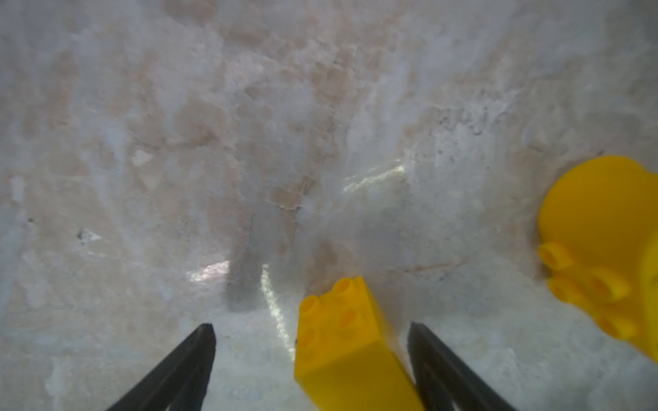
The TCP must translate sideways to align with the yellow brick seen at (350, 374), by 0.013m to the right.
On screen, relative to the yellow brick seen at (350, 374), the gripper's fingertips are higher.
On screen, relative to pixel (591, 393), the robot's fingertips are higher.
